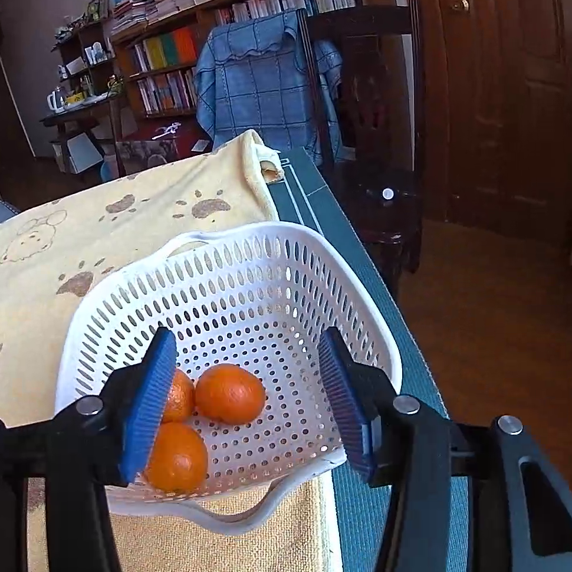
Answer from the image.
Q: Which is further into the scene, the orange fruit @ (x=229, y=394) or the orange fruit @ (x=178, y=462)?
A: orange fruit @ (x=229, y=394)
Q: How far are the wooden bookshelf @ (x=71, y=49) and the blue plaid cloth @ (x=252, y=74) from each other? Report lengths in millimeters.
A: 2167
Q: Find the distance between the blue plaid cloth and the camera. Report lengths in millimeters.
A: 1233
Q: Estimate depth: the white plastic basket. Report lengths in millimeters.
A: 255
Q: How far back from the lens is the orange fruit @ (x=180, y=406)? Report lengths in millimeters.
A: 195
